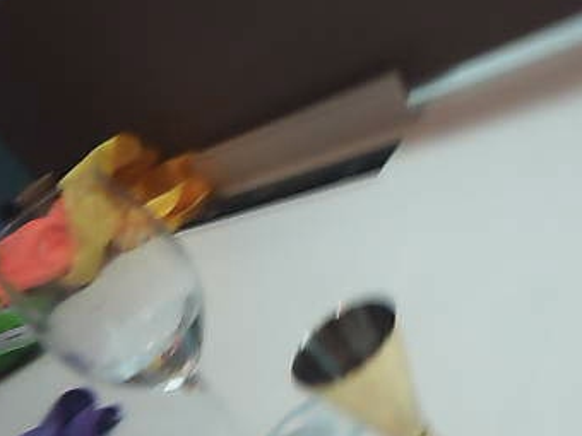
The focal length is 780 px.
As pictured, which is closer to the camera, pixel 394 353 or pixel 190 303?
pixel 394 353

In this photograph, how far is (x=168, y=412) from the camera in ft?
1.977

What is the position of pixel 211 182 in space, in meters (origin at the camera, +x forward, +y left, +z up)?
(1.041, 0.104, 0.047)

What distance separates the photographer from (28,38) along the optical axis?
1.062 metres

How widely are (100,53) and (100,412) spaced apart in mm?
531

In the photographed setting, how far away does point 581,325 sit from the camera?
0.399 m

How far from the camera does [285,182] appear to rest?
0.899 m

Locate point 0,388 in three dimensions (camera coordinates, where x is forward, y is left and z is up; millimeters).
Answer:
(914, 321, -191)

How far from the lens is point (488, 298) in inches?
18.53

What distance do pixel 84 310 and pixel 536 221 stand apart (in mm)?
297

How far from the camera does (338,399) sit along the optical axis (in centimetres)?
26.5

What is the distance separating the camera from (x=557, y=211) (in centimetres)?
50.2

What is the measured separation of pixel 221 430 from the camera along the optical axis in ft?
1.752

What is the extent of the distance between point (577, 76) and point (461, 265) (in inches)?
9.72

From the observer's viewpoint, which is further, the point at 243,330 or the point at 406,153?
the point at 406,153

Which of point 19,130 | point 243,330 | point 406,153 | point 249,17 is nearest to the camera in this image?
point 243,330

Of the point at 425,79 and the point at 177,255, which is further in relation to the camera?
the point at 425,79

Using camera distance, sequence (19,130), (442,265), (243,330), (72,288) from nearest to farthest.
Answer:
(72,288)
(442,265)
(243,330)
(19,130)

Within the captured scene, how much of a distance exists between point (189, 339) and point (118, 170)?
693 millimetres

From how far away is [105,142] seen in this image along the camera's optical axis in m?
1.143

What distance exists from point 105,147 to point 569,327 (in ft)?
2.452

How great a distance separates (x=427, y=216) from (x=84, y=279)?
323 mm

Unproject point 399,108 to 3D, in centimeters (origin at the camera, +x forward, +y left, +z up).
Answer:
(79.7, -11.2, 11.4)
